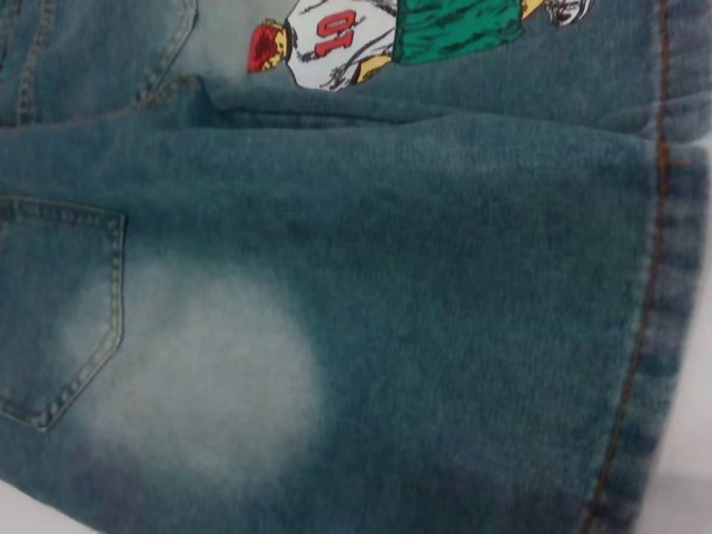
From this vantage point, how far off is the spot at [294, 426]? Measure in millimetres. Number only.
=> 268
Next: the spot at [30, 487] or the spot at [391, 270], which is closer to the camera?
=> spot at [391, 270]
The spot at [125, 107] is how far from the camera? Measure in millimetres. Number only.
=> 368
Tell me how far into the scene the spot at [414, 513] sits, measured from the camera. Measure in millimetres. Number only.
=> 237
